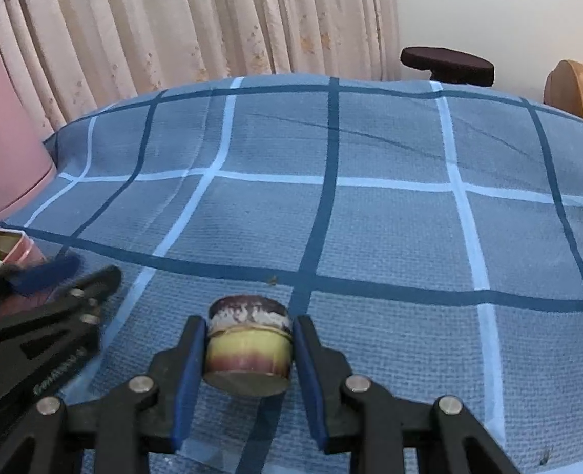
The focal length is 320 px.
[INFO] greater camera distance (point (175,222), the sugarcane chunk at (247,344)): point (175,222)
